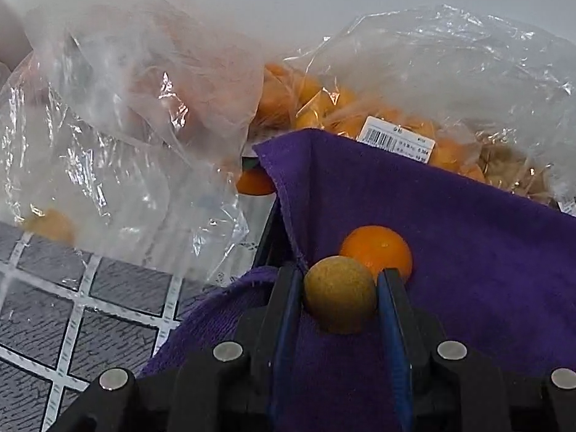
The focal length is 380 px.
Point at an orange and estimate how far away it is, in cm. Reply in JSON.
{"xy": [380, 248], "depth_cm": 18.8}
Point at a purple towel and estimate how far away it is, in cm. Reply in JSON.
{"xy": [498, 248], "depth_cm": 26.2}
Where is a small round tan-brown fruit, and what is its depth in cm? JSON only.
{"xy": [340, 294], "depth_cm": 11.2}
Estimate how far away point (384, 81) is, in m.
0.309
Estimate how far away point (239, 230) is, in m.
0.165
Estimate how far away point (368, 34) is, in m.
0.292
